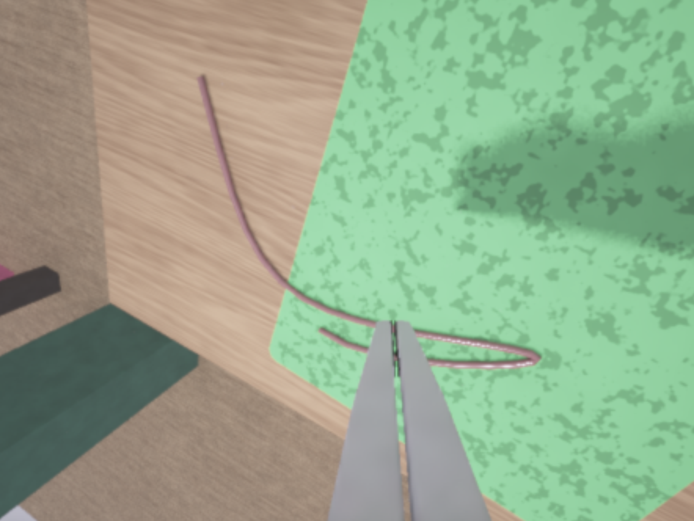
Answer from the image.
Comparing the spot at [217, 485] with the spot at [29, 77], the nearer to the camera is the spot at [29, 77].
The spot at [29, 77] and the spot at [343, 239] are 6 feet apart.
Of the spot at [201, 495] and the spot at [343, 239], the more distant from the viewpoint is the spot at [201, 495].
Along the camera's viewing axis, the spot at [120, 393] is 5 feet out.
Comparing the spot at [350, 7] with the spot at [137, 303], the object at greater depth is the spot at [137, 303].
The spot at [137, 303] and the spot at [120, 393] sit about 4 feet from each other.
